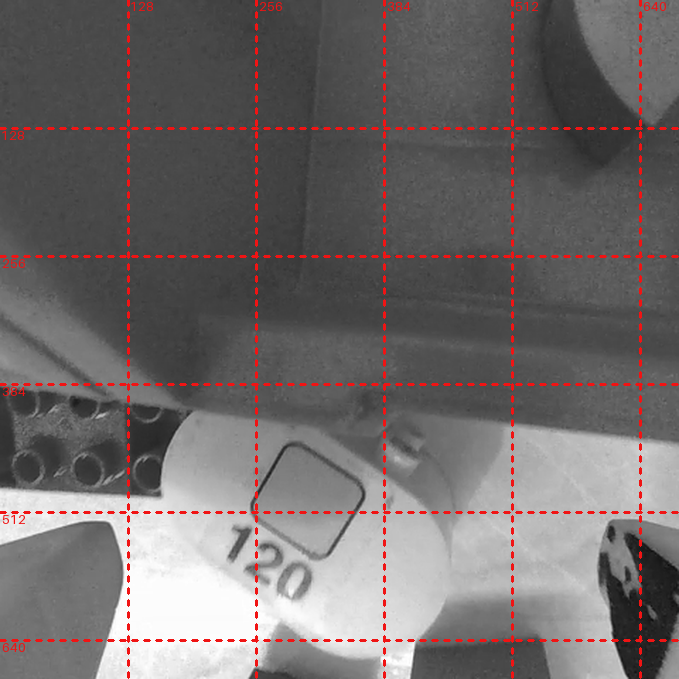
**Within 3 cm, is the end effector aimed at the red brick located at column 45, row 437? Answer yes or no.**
no

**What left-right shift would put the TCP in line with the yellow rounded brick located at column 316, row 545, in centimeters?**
left: 0.8 cm

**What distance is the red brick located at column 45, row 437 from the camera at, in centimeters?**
13.4 cm

